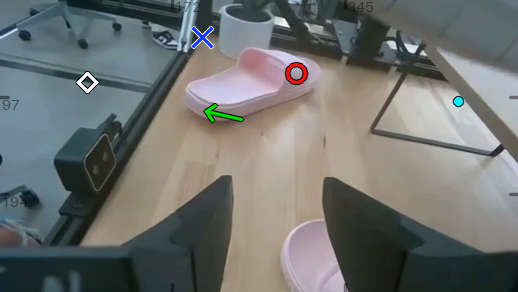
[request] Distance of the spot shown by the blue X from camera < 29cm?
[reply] No
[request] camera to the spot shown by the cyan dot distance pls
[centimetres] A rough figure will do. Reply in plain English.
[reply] Estimated at 58cm.
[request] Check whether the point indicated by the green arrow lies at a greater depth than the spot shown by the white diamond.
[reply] No
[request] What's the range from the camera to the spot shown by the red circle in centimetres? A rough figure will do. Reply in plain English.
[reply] 44cm, roughly.
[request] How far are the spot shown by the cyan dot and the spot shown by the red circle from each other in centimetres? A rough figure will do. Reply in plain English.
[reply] It's about 37cm.
